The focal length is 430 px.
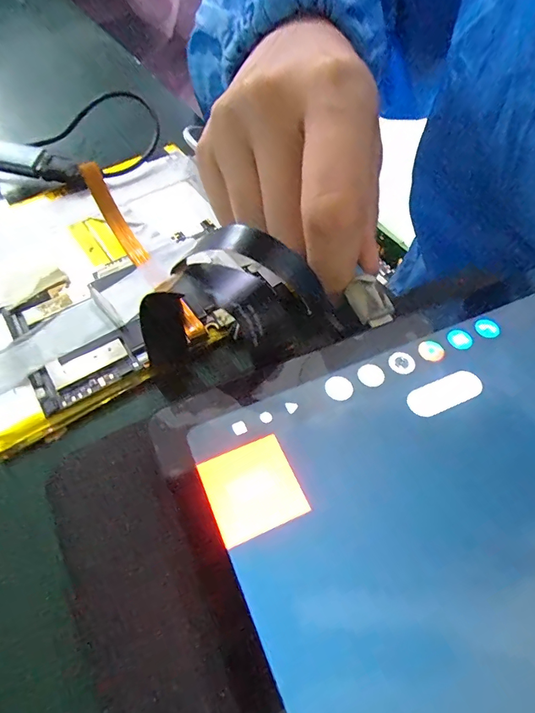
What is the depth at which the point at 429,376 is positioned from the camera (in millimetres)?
120

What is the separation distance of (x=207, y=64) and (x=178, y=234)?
0.284 ft

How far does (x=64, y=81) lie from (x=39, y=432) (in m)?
0.444

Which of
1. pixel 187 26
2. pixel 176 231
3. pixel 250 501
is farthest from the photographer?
pixel 187 26

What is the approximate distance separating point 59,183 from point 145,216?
0.054 m

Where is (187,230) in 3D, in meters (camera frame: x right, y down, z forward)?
(-0.036, -0.056, 0.192)

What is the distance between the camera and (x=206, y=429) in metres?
0.110

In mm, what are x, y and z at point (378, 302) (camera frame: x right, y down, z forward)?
(35, -17, 134)

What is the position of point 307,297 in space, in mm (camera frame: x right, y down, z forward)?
(13, -19, 139)

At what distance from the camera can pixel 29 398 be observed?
0.145 metres

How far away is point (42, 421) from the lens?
141 millimetres

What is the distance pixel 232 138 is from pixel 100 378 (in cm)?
9.0

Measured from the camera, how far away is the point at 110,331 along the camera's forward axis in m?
0.157

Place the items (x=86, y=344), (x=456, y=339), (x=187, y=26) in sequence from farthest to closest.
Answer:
(x=187, y=26)
(x=86, y=344)
(x=456, y=339)

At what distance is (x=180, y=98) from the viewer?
0.656 meters

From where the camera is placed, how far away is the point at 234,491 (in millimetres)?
103

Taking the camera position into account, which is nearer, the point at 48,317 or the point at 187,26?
the point at 48,317

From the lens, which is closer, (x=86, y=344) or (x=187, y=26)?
(x=86, y=344)

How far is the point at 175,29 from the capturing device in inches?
20.93

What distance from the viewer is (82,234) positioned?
0.194m

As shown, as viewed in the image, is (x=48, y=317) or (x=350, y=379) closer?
(x=350, y=379)

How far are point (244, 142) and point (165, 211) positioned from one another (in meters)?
0.076

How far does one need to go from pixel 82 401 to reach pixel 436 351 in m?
0.114
